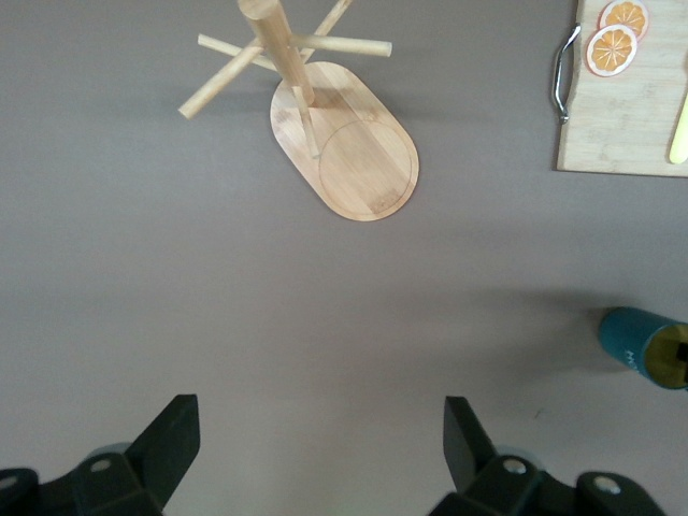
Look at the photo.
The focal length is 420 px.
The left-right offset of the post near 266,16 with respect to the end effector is 40 mm to the left.
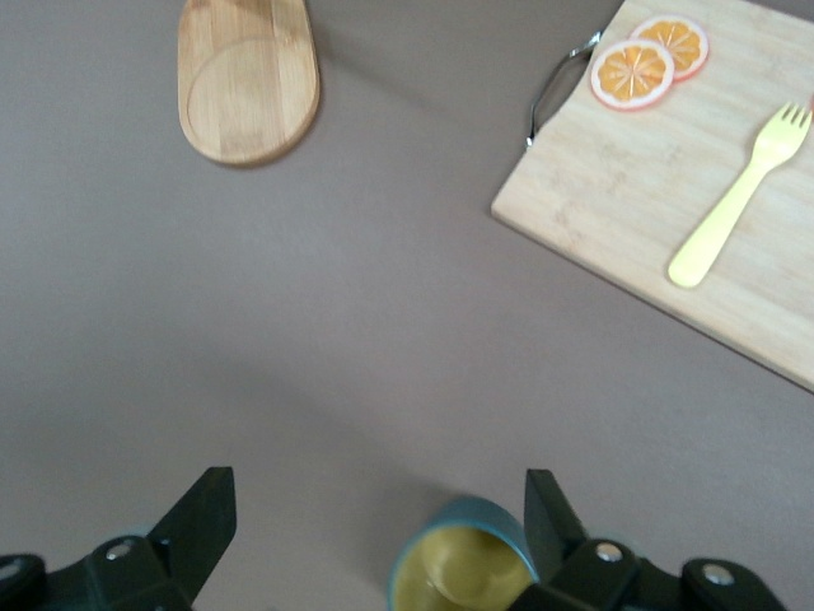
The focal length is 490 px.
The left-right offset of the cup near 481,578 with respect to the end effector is 50 mm to the right.
